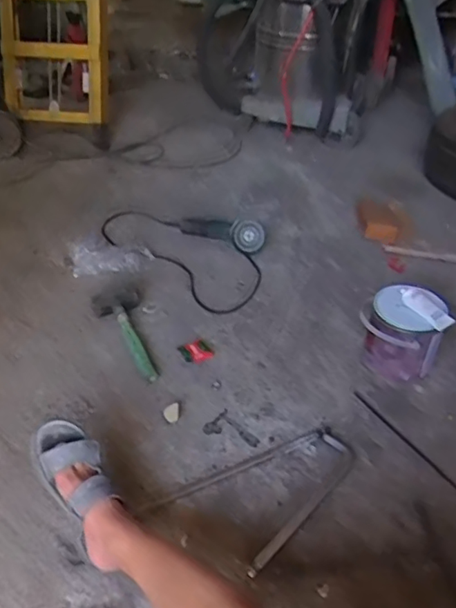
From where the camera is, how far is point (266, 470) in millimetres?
1066

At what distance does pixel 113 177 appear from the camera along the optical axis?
189.3 cm

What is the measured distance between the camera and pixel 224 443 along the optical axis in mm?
1112

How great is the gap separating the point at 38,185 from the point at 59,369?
81.2 centimetres

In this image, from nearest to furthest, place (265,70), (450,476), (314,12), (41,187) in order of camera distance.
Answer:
(450,476) < (41,187) < (314,12) < (265,70)

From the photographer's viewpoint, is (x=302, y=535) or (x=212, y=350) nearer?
(x=302, y=535)

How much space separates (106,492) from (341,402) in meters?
0.550

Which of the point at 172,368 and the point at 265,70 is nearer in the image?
the point at 172,368

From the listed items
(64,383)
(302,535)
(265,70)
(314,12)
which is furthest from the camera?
(265,70)

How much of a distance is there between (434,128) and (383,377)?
1.078 meters

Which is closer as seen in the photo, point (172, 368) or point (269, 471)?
point (269, 471)

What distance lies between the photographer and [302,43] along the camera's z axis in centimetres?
211.4

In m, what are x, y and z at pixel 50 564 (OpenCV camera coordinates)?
(-0.297, 0.437, 0.916)

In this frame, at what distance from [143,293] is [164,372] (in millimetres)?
310

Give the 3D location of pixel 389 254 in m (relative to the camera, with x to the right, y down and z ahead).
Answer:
(0.477, -0.146, 1.659)

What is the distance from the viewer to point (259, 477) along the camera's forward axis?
3.455 feet

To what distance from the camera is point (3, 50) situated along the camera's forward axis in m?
2.185

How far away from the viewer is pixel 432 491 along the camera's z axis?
3.384 feet

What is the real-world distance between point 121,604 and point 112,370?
0.537 metres

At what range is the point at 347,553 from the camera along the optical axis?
93.1 centimetres

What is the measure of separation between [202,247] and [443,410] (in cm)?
83.1

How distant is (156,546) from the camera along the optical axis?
791 millimetres

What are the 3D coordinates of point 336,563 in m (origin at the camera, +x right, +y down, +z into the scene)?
(0.178, 0.427, 0.915)
